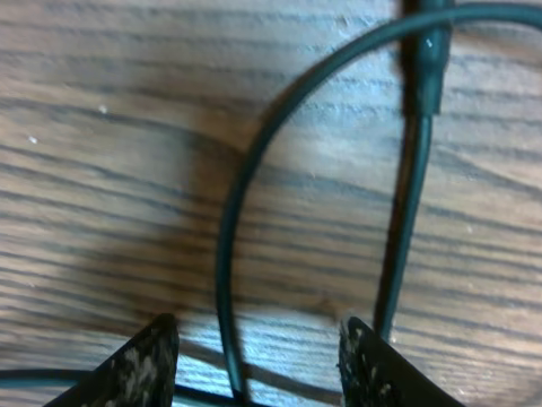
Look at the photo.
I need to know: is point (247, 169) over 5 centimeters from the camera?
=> yes
